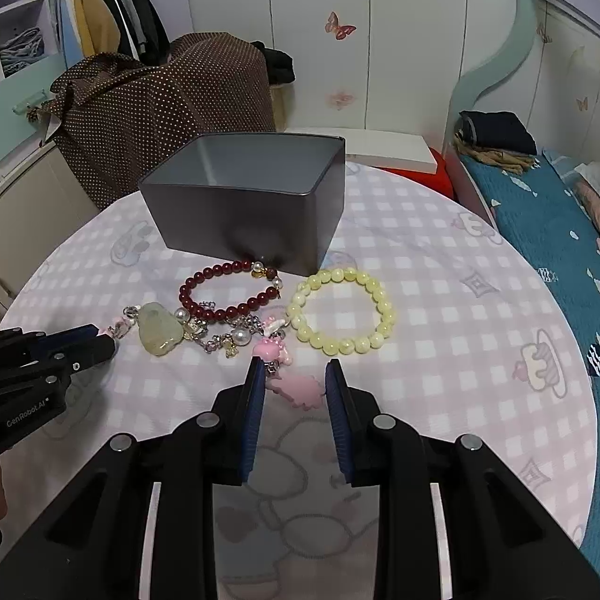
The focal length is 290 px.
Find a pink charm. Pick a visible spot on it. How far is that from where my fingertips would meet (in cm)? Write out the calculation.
Where the fingertips would meet: at (296, 374), depth ≈ 12.9 cm
Pink charm: at (303, 390), depth ≈ 15.5 cm
Ahead = object depth - fingertip depth = 15.5 - 12.9 = 2.6 cm
Right of the fingertips ≈ 0.4 cm
Down from the fingertips ≈ 1.7 cm
Distance = sqrt(ahead^2 + right^2 + down^2) = sqrt(2.6^2 + 0.4^2 + 1.7^2) = 3.1 cm
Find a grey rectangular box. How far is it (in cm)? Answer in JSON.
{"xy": [264, 197], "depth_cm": 16.2}
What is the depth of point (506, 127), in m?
0.75
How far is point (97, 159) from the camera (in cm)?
62.4
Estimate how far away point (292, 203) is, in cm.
16.0
